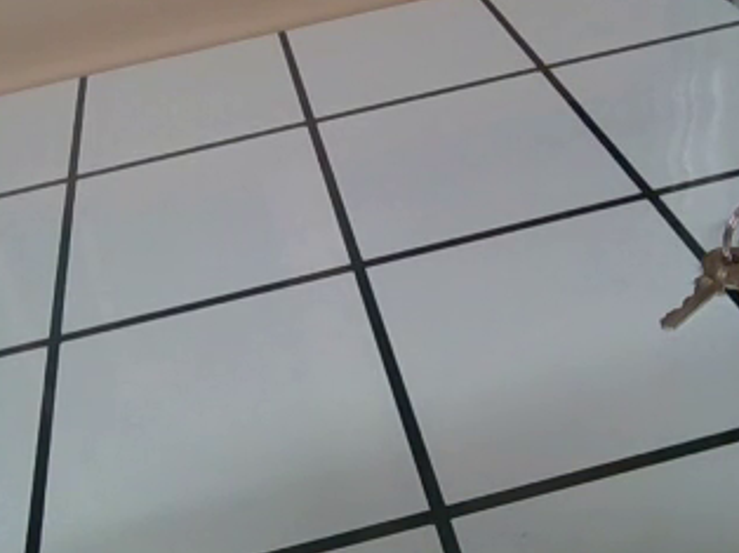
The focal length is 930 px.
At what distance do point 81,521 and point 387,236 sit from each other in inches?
5.22

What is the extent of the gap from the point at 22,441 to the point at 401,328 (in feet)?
0.37

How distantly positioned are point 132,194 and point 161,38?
14.7 centimetres

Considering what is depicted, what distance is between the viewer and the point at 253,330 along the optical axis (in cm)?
28.5

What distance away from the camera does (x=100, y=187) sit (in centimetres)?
36.4

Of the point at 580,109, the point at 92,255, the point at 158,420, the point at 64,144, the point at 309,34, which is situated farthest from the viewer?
the point at 309,34

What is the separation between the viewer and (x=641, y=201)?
1.009ft

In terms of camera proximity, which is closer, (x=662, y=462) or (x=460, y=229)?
(x=662, y=462)

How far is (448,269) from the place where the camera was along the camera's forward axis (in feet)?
0.97

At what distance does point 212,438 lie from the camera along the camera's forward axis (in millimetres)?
253

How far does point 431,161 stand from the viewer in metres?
0.34

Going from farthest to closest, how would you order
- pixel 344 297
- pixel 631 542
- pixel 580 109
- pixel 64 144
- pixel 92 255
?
pixel 64 144 → pixel 580 109 → pixel 92 255 → pixel 344 297 → pixel 631 542

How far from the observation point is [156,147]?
0.38 meters

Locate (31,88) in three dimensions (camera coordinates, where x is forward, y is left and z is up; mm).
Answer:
(470, 174, 97)

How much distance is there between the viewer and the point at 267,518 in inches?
9.07

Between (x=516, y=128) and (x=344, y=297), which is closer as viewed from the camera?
(x=344, y=297)

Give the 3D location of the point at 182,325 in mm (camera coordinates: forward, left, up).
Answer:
(291, 59, -15)

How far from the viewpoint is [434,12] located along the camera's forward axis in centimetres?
44.6

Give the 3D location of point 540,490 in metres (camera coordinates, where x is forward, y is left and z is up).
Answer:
(0.226, -0.040, -0.051)

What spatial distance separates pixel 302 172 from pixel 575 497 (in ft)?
0.57

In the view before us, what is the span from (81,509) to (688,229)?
197 mm

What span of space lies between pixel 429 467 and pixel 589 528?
0.136 feet

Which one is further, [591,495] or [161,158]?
[161,158]
